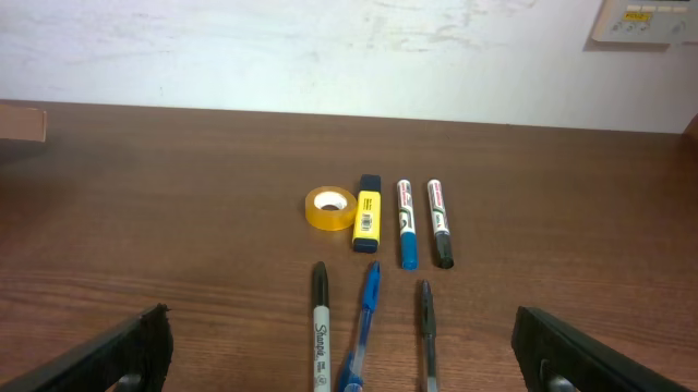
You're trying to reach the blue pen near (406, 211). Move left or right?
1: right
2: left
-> 1
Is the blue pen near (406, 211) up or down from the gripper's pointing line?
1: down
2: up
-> 1
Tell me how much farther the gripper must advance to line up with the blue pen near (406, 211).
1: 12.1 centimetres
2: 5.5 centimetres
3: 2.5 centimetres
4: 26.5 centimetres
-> 4
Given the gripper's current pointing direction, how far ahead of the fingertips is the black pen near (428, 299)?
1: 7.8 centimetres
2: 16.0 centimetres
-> 2
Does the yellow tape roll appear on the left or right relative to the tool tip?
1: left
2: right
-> 1
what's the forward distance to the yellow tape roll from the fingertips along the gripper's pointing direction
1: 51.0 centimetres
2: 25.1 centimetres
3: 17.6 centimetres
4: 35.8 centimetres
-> 2
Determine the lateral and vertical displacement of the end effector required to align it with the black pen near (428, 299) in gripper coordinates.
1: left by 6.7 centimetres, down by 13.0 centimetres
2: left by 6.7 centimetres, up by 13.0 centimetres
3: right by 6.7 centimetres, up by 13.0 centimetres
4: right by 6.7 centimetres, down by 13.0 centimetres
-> 4
